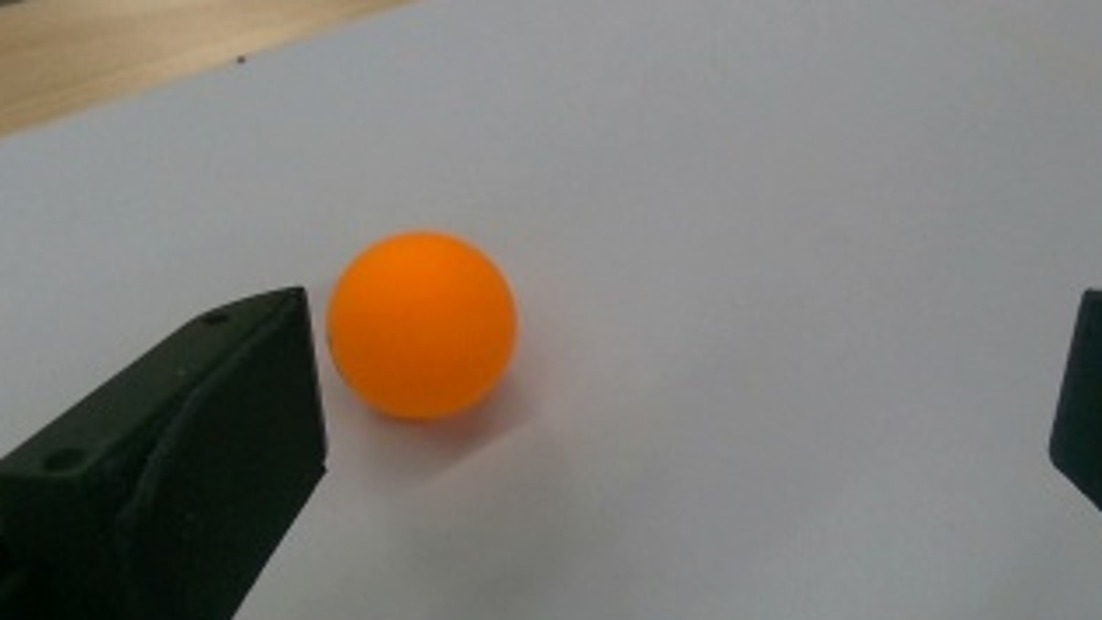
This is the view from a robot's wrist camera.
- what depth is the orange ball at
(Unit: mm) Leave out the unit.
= 154
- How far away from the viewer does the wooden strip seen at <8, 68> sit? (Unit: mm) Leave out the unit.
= 262
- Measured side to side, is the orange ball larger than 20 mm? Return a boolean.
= true
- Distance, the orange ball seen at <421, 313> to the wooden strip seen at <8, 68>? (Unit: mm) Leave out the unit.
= 219
